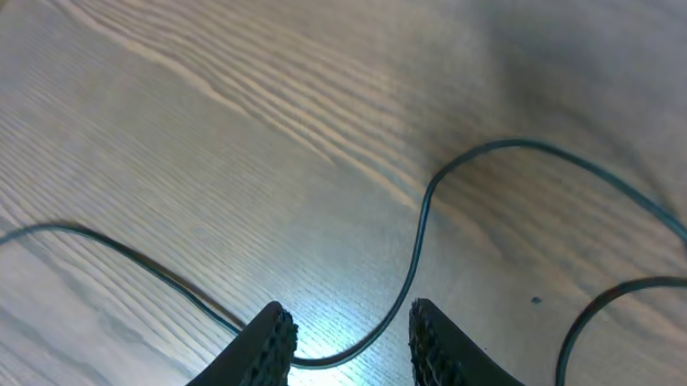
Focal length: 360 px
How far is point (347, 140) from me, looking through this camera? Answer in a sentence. Relative to the camera, point (347, 140) sits at a depth of 268 millimeters.
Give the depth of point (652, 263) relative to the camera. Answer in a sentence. The range from the camera to point (652, 263) is 223 millimeters.
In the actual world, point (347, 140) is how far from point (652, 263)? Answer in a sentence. The segment joining point (347, 140) and point (652, 263) has a length of 215 millimeters.
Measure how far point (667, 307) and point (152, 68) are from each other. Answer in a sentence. The Euclidean distance from point (667, 307) to point (152, 68) measures 416 millimeters.
